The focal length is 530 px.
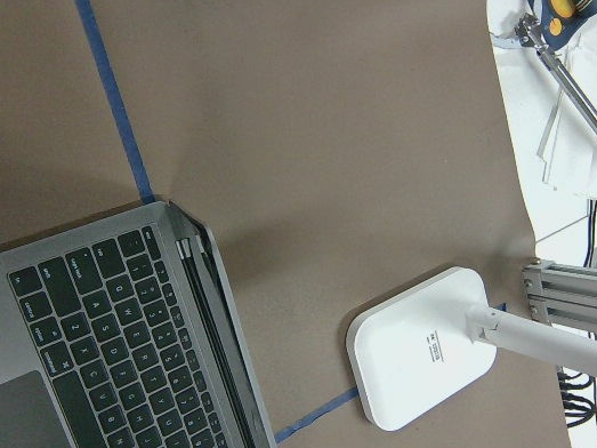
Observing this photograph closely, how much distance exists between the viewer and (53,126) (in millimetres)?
379

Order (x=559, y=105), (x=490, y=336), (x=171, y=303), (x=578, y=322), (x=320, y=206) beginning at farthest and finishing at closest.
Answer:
(x=559, y=105) → (x=578, y=322) → (x=490, y=336) → (x=320, y=206) → (x=171, y=303)

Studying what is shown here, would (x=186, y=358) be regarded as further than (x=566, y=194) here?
No

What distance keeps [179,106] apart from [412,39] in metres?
0.250

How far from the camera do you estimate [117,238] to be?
0.399 m

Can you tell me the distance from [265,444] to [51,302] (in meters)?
0.213

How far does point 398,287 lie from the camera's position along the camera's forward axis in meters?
0.533

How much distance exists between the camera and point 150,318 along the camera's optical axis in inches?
16.18

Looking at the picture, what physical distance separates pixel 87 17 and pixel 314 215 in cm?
24.1

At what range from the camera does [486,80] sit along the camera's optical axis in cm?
57.7

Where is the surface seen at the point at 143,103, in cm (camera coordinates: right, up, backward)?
(-11.9, 9.2, -40.8)

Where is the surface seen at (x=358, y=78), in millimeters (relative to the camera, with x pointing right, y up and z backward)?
(57, 137, -500)

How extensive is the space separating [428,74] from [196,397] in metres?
0.378

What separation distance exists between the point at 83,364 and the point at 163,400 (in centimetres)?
6.9

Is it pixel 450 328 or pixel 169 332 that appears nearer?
pixel 169 332

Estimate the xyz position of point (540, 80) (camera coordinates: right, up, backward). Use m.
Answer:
(0.347, 0.206, -0.759)

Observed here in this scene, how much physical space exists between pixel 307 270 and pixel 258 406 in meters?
0.274

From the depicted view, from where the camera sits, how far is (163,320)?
1.363 ft

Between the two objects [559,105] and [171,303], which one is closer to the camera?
[171,303]

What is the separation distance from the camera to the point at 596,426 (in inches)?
32.73

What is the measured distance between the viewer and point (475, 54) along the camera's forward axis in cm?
56.7

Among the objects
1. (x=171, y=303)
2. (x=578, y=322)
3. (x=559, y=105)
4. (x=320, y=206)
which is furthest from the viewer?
(x=559, y=105)

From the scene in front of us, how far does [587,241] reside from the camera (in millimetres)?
832
